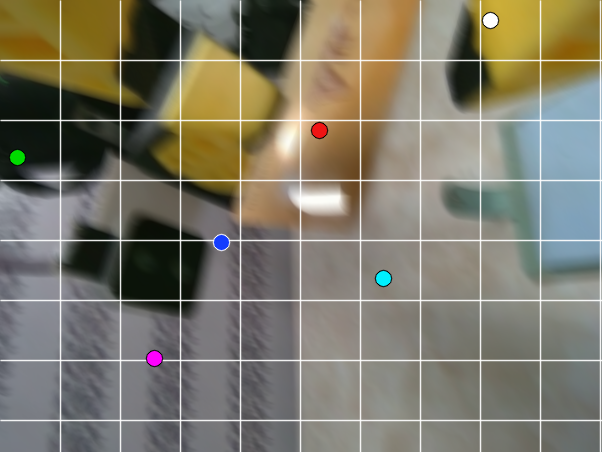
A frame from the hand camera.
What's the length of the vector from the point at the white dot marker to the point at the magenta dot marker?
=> Approximately 26.7 in
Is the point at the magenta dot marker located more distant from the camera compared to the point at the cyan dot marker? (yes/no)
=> Yes
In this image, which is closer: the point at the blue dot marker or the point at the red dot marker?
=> The point at the red dot marker
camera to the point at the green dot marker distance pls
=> Approximately 8.1 in
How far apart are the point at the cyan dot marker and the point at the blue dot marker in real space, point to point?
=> Approximately 15.8 in
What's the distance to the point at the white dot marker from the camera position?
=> Approximately 3.0 in
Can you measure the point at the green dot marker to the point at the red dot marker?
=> Approximately 7.9 in
